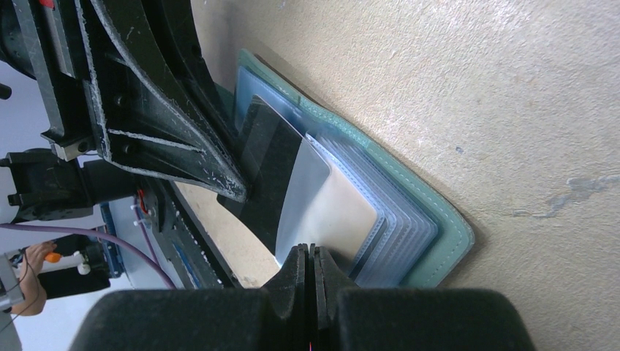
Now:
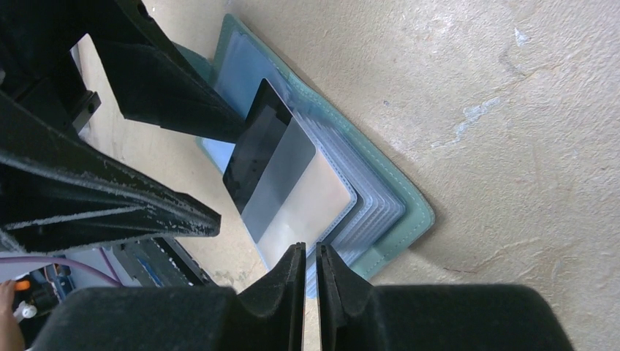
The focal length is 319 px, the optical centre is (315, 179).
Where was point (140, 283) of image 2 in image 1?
[173, 266]
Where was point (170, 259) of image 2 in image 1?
[202, 253]
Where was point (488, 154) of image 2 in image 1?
[595, 243]
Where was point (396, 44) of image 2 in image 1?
[484, 82]
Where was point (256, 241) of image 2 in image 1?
hidden
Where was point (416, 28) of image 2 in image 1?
[516, 65]
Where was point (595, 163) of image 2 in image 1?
out of view
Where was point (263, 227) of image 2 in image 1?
hidden
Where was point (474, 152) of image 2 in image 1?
[574, 235]
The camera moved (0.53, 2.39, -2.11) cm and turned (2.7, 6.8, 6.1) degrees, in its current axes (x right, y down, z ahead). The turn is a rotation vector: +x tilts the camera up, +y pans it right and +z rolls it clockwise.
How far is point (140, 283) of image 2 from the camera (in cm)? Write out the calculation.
In image 1: (173, 266)
Lens distortion: small
Without the rotation = (173, 266) rotated by (-2.7, -6.8, -6.1) degrees = (134, 306)
Parallax in y = 306 − 283 = 23 px
Pixels from centre = 306 − 179 = 127 px
Depth = (focal length × move down − pixels from centre × move ahead) ÷ parallax = (319 × 2.39 − 127 × (-2.11)) ÷ 23 = (762.41 − (-267.97)) ÷ 23 = 1030.38 ÷ 23 = 44.8 cm
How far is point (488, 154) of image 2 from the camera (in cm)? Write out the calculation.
In image 1: (595, 243)
Lens distortion: small
Without the rotation = (595, 243) rotated by (-2.7, -6.8, -6.1) degrees = (541, 226)
Parallax in y = 226 − 154 = 72 px
Pixels from centre = 226 − 179 = 47 px
Depth = (focal length × move down − pixels from centre × move ahead) ÷ parallax = (319 × 2.39 − 47 × (-2.11)) ÷ 72 = (762.41 − (-99.17)) ÷ 72 = 861.58 ÷ 72 = 12.0 cm
